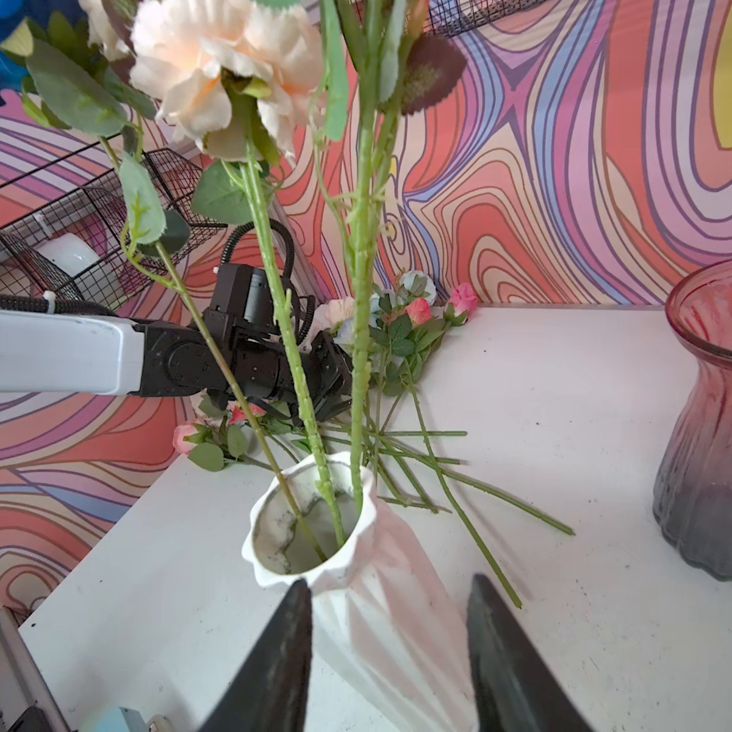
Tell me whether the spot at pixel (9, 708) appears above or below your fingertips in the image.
below
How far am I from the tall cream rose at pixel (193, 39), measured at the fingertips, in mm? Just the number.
182
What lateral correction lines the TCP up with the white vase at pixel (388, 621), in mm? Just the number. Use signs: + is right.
5
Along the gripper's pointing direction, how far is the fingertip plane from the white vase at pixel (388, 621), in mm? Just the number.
65
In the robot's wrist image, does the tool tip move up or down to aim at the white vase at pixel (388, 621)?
down
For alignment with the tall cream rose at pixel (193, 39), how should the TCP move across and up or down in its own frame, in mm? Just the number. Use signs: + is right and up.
[-66, 120]
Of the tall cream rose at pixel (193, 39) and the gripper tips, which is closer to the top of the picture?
the tall cream rose at pixel (193, 39)
